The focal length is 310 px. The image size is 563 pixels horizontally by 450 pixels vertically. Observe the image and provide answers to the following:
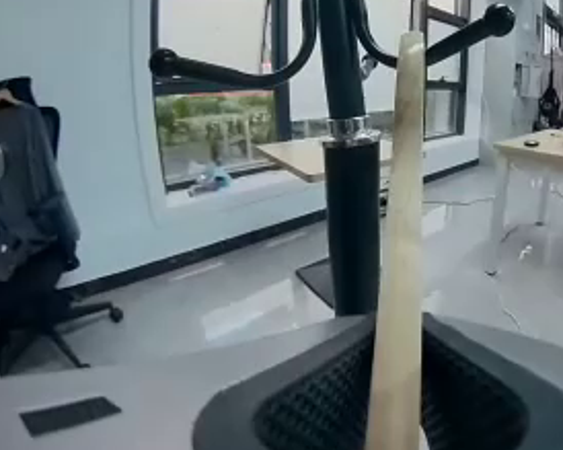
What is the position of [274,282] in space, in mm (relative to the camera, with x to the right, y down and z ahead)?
(-44, 314, 1795)

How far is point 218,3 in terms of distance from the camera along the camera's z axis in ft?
5.753

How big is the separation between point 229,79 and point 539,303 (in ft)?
5.412

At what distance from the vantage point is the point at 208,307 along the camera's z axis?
5.495 feet

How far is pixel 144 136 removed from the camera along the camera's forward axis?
1.714m

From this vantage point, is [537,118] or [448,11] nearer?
[448,11]

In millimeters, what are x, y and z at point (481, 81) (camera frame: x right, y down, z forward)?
(2280, -1674, 2835)

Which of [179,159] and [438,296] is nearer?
[438,296]

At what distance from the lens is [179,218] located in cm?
198.7

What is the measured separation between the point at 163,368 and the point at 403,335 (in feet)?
4.695

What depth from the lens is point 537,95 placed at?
2723 mm

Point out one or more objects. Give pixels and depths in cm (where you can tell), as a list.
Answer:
- rack (329, 38): 20.6 cm
- hanger (395, 303)

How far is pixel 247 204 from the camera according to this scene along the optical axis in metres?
2.162

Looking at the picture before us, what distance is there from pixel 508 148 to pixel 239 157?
1.793 m

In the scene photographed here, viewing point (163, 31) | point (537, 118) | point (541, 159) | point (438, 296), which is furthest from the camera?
point (537, 118)

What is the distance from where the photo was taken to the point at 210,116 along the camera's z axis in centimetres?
209.8

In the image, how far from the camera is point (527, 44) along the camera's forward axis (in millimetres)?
2388

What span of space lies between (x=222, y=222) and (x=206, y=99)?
0.805 metres
